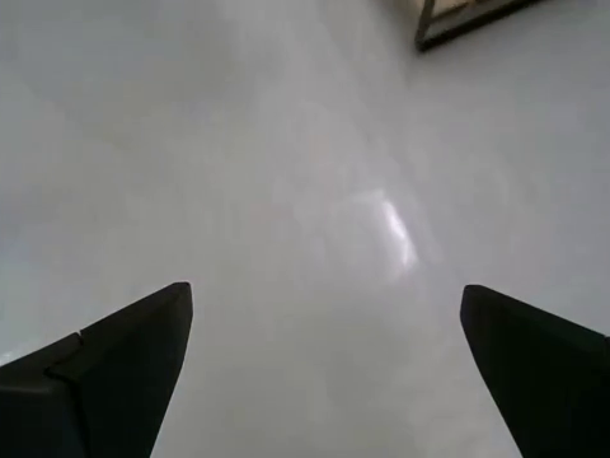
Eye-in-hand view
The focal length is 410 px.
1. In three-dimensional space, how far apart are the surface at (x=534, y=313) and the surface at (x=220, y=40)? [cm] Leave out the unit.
39
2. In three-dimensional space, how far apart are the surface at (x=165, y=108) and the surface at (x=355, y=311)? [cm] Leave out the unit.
25
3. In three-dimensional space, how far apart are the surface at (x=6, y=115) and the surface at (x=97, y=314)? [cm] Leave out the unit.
23
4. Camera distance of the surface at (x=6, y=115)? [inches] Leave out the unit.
16
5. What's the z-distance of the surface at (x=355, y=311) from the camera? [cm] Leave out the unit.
32
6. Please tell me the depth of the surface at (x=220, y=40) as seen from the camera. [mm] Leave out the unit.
394
